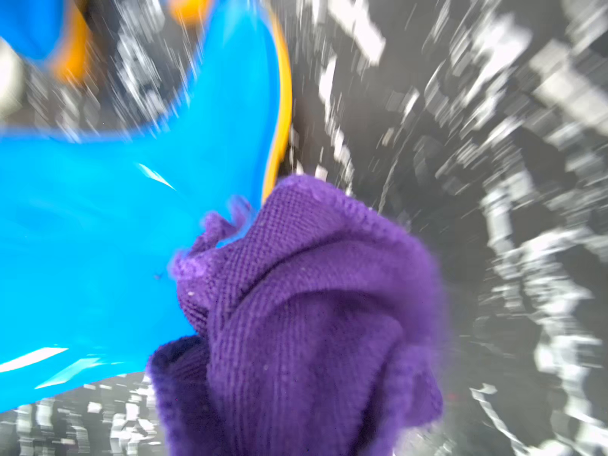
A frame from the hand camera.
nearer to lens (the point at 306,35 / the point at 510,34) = point at 510,34
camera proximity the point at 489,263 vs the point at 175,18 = point at 489,263
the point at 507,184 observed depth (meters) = 0.200
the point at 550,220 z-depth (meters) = 0.193
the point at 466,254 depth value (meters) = 0.199
